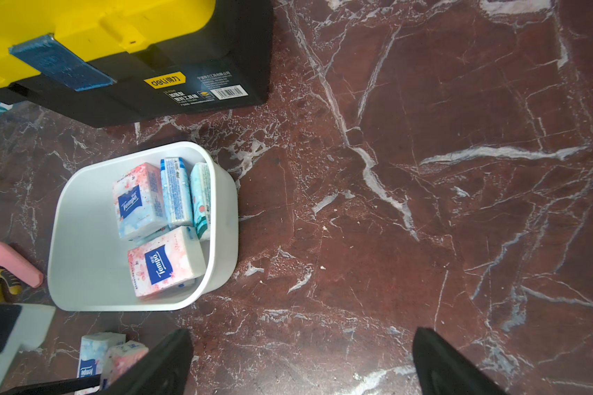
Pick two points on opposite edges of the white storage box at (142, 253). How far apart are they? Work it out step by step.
Physical size ≈ 16.5 cm
Edge pixels: (141, 151), (143, 310)
Apparent size = √((143 − 141)² + (310 − 151)²) = 159 px
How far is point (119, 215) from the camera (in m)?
0.278
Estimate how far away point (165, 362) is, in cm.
7.8
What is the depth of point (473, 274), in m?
0.215
